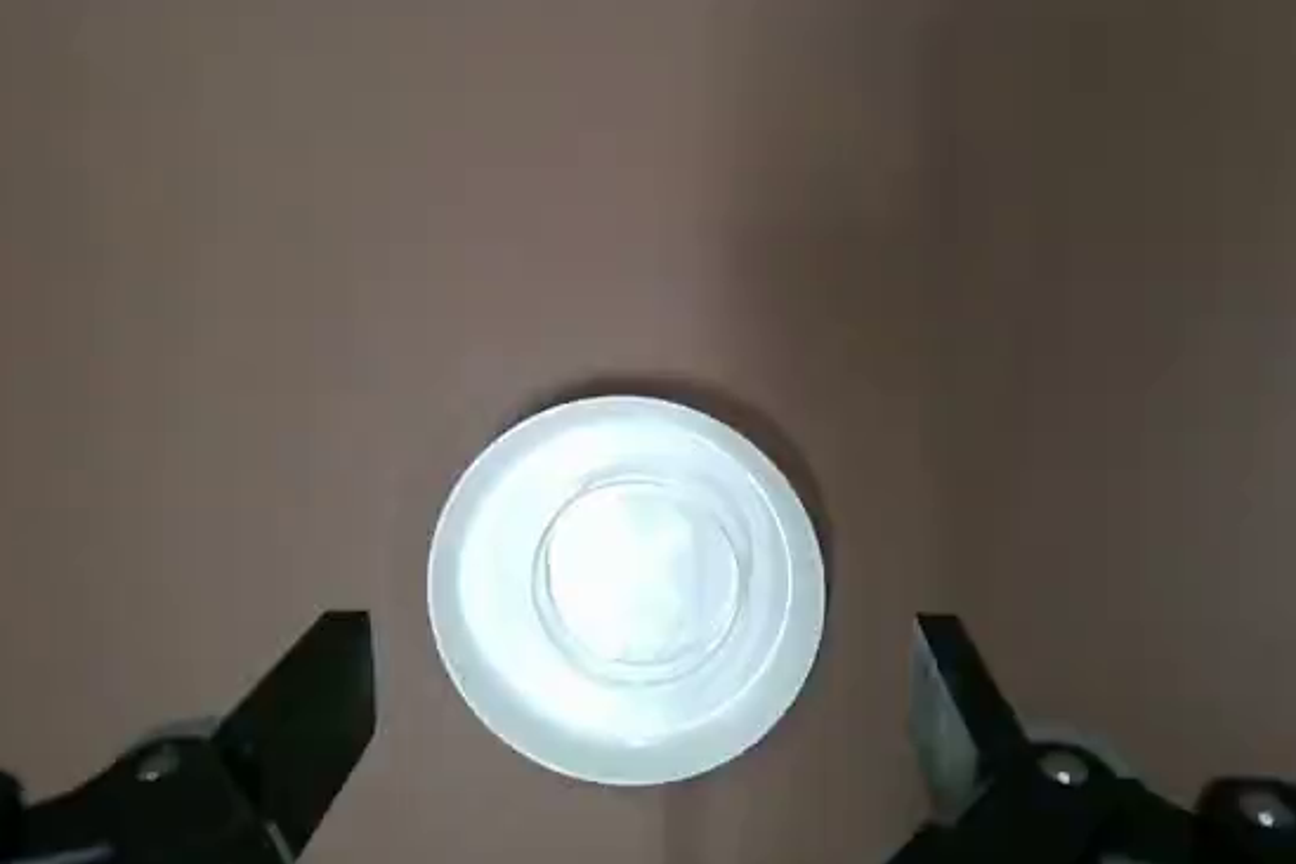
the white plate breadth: 19 cm
